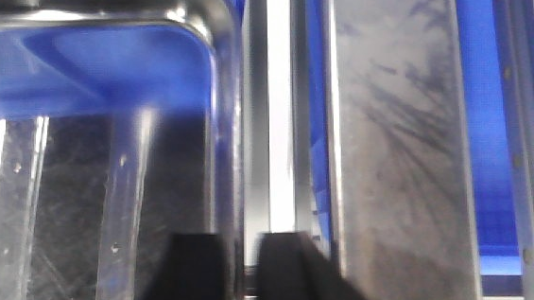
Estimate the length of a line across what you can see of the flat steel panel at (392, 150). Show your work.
Actual size ~ 3.5 cm
Edges: (332, 156), (466, 143)
Size in pixels = sqrt((466 - 332)**2 + (156 - 143)**2) = 135 px
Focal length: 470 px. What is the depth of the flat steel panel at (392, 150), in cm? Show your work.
Depth = focal length * actual size / size in pixels = 470 * 3.5 / 135 = 12.2 cm
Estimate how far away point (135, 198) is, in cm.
16.1
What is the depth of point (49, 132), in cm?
16.9
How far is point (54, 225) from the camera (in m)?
0.16
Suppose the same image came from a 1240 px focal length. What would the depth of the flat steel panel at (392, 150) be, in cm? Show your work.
Depth = focal length * actual size / size in pixels = 1240 * 3.5 / 135 = 32.1 cm
